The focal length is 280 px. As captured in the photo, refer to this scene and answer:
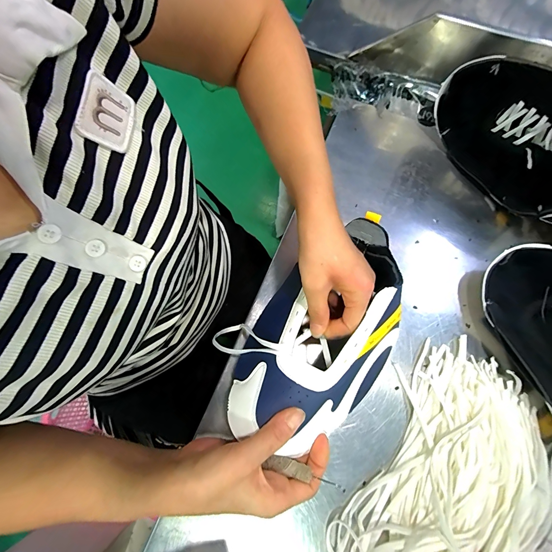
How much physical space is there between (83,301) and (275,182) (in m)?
1.248

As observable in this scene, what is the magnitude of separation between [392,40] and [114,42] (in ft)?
1.402

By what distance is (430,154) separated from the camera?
1.446 ft

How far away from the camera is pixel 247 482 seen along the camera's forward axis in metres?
0.218

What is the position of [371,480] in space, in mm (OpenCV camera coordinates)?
(102, 219, 302)

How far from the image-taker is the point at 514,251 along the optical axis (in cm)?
34.4

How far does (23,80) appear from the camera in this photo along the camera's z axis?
13.5 cm

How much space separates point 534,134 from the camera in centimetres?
37.5

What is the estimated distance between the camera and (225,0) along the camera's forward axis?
0.226 meters

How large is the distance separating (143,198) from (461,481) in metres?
0.396

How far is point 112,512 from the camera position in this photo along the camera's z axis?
21.8 cm

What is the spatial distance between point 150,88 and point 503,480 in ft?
1.548

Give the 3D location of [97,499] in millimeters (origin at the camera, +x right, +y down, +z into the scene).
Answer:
(-142, 177, 224)

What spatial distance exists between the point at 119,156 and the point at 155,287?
9.4cm

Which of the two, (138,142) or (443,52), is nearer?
(138,142)

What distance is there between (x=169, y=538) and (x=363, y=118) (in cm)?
60.8

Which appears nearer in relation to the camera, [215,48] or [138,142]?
[138,142]

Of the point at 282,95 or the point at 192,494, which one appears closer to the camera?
the point at 192,494

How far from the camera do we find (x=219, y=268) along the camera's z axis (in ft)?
1.441

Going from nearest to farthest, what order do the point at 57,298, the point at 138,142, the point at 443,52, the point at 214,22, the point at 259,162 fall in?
1. the point at 57,298
2. the point at 138,142
3. the point at 214,22
4. the point at 443,52
5. the point at 259,162

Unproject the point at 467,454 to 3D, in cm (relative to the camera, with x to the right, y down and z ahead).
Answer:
(19.9, 18.6, 29.5)

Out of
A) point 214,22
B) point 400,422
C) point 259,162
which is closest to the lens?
point 214,22

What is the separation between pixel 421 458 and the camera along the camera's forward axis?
0.301 metres
